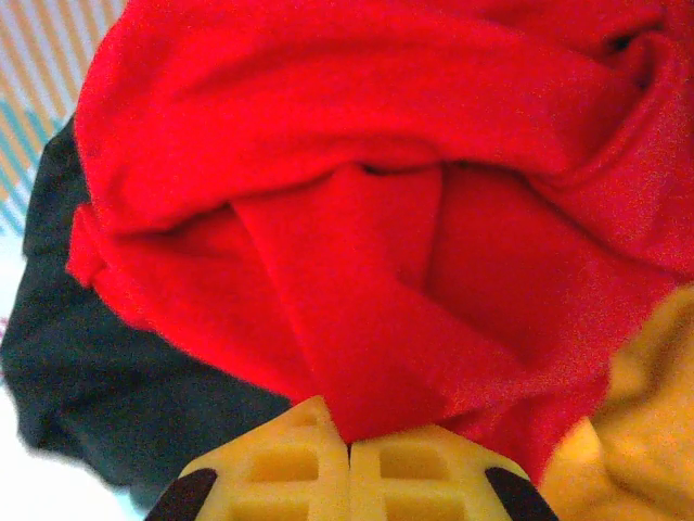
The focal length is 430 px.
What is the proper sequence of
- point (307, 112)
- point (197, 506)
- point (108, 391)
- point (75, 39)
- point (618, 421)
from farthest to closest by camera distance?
point (75, 39)
point (108, 391)
point (618, 421)
point (307, 112)
point (197, 506)

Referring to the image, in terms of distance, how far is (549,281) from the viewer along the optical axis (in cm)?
9.7

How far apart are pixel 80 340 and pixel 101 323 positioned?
1.0 centimetres

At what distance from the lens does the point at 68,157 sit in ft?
0.626

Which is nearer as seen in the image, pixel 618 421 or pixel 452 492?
pixel 452 492

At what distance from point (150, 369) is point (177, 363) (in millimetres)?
11

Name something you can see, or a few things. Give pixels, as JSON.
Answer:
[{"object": "red t-shirt", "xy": [358, 250]}]

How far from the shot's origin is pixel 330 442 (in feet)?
0.231

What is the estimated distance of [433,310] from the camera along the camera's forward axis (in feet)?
0.281

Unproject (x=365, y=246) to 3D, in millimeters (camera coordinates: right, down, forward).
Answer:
(5, -3, 91)

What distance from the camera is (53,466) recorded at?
0.333m

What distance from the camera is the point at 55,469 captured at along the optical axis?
332mm

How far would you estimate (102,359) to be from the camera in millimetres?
163

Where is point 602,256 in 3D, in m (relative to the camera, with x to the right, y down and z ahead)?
(0.061, -0.001, 0.099)

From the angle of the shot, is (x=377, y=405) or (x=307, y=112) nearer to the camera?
(x=377, y=405)

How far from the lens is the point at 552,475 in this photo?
123mm

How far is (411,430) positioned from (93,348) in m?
0.141

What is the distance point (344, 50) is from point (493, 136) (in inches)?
1.51
